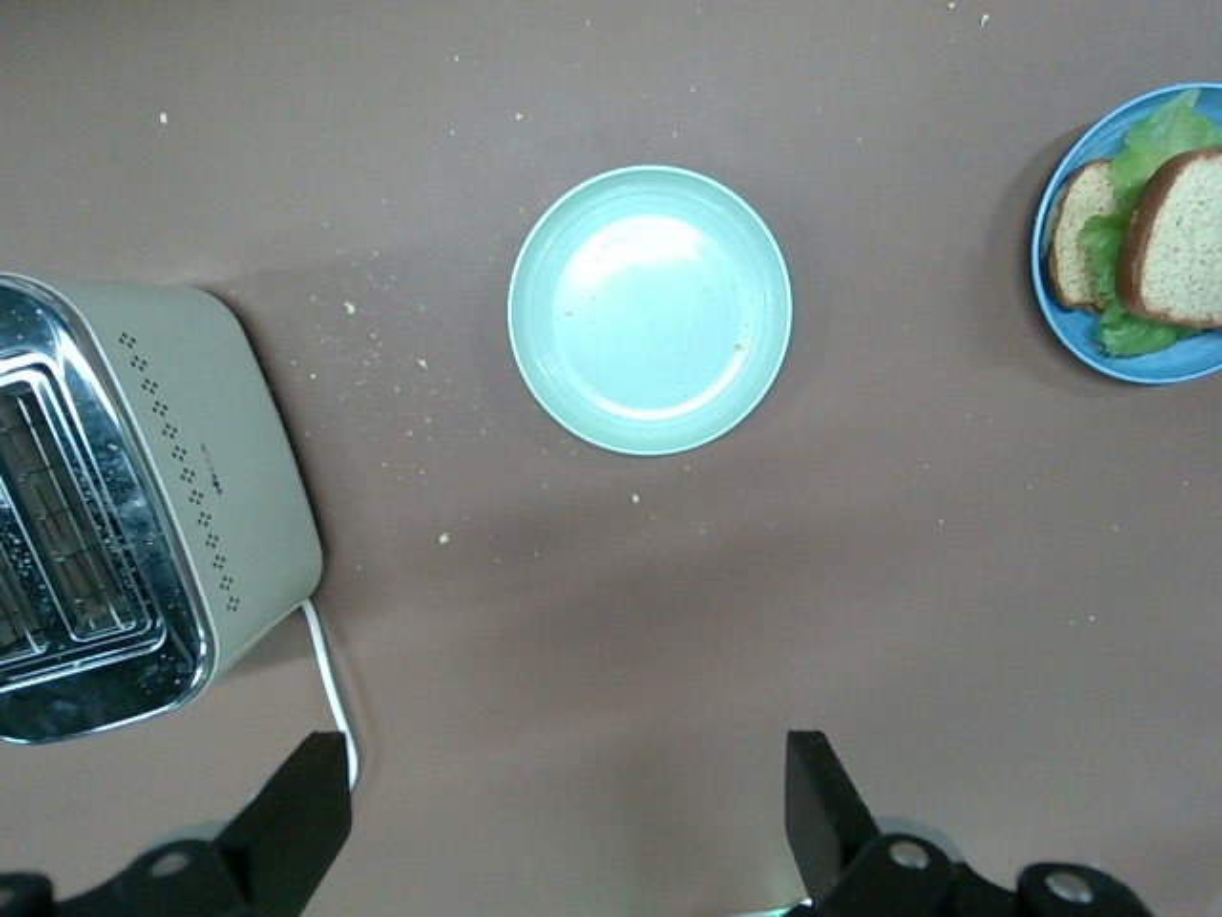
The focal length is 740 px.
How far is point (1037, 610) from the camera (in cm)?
58.2
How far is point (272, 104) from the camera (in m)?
0.510
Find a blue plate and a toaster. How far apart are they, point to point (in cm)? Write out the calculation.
Blue plate: pixel (652, 300), depth ≈ 53.2 cm
Toaster: pixel (159, 535), depth ≈ 38.8 cm
Offset across the image ≈ 30.9 cm
Depth offset = 53.2 - 38.8 = 14.4 cm
Straight-line distance = sqrt(offset across the image^2 + depth offset^2) = sqrt(30.9^2 + 14.4^2) = 34.1 cm
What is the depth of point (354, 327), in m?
0.541
